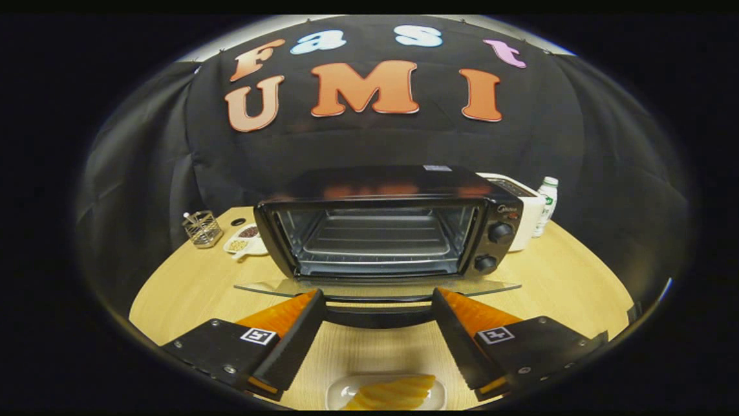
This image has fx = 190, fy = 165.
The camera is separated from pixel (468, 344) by 0.06 metres.
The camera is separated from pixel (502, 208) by 0.21 metres.
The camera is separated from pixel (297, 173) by 0.82 metres.
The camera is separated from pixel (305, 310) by 0.11 metres.
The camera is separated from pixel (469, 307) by 0.10 metres.
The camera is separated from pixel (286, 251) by 0.31 metres.
